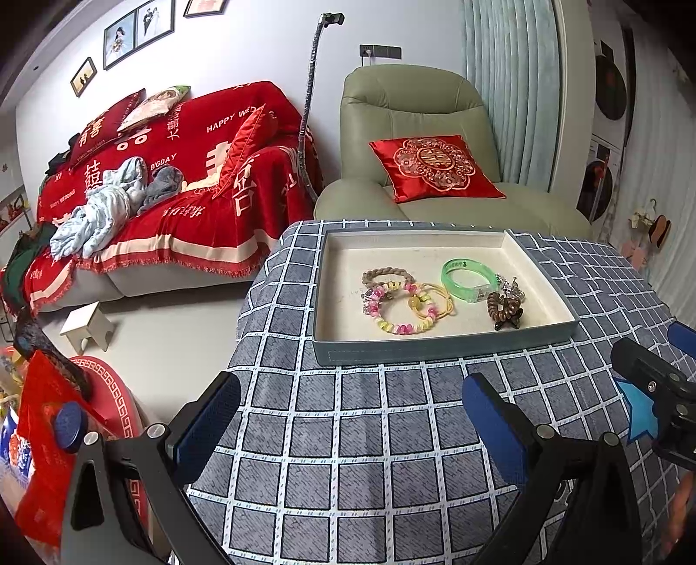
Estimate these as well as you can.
Distance of the point at column 318, row 163 from the lens?
Estimated at 1398 millimeters.
Depth check: which is nearer the camera, the red sofa cover seen at column 195, row 173 or the tray seen at column 435, row 347?
The tray is closer to the camera.
How far does the checked tablecloth seen at column 348, row 456 lie from the point of view of this shot?
Around 179 millimeters.
From where the camera is, is the point at column 251, row 108 the more distant one compared to the point at column 295, row 251? Yes or no?
Yes.
Find the depth of the point at column 479, row 163.
It's roughly 1060 millimeters from the lens.
Not the pixel distance, the real one: how far is the checked tablecloth seen at column 348, row 456 from the point at column 230, row 162?
Around 1056 millimeters, point to point.
Tell me the distance from the viewpoint to the point at column 189, row 142.
Close to 1108 millimeters.
